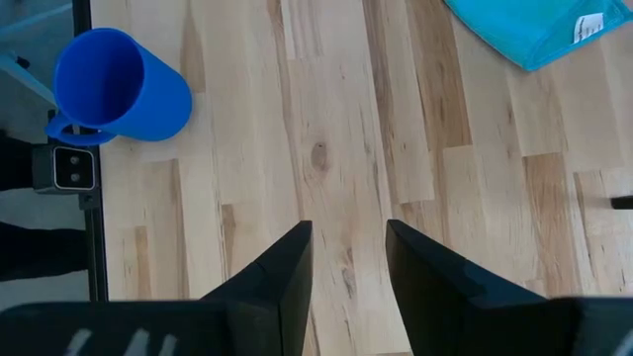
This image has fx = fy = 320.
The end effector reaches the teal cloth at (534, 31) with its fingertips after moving twenty centimetres to the right, eight centimetres up and twenty-five centimetres forward.
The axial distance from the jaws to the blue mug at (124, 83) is twenty-five centimetres.
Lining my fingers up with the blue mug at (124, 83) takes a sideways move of twenty-two centimetres to the left.
